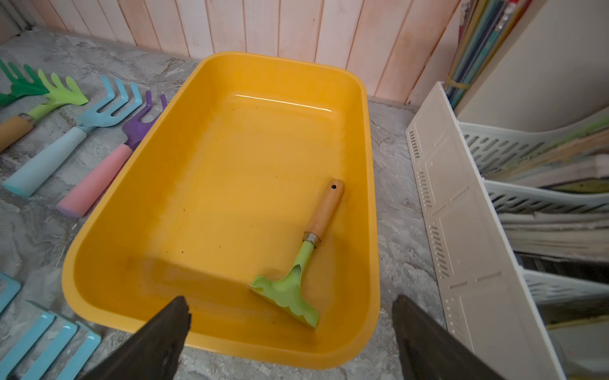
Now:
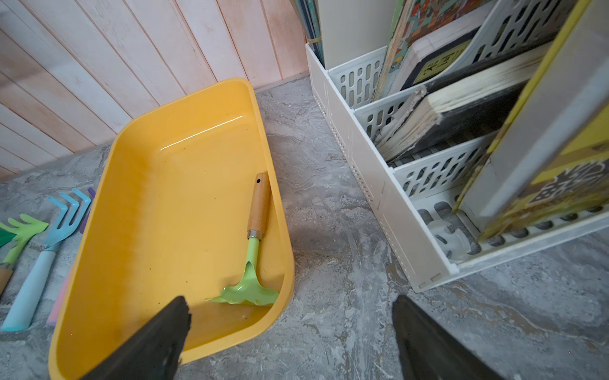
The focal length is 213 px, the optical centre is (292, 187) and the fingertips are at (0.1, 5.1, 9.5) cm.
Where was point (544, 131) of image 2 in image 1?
out of view
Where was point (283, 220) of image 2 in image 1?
[371, 251]
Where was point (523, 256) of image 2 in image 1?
out of view
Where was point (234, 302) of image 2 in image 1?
[267, 298]
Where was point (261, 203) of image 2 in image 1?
[329, 211]
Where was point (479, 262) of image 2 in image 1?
out of view
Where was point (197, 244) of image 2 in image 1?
[243, 213]
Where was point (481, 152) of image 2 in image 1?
out of view
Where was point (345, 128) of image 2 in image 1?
[452, 189]
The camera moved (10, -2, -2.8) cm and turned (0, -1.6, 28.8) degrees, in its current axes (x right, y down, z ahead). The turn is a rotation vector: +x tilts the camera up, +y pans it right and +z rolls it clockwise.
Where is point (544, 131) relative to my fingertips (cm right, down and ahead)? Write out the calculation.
Match in image 1: out of view, so can't triangulate
Depth ≈ 12.7 cm
Right of the camera ≈ 15.1 cm
Down from the camera ≈ -3.1 cm
Offset = (right, down, depth) − fingertips = (15.1, -3.1, 12.7) − (0.1, 5.1, 9.5) = (15.0, -8.2, 3.2) cm
Would the fingertips close on that exact spot? no
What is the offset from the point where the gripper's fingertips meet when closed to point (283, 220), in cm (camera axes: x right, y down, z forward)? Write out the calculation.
Match in image 1: (371, 251)
Lens distortion: small
Without the rotation = (371, 251) rotated by (0, 1.6, -28.8) degrees = (399, 204)
Parallax in x = 399 − 283 = 116 px
Pixels from centre = 399 − 292 = 107 px
Depth = (focal length × move right − pixels from centre × move ahead) / parallax = (213 × 10 − 107 × (-2.8)) / 116 = (2130 − (-299.6)) / 116 = 2429.6 / 116 = 20.9 cm
Right of the camera ≈ -0.9 cm
Down from the camera ≈ 3.0 cm
Offset = (right, down, depth) − fingertips = (-0.9, 3.0, 20.9) − (0.1, 5.1, 9.5) = (-1.0, -2.1, 11.4) cm
Would the fingertips close on that exact spot? no
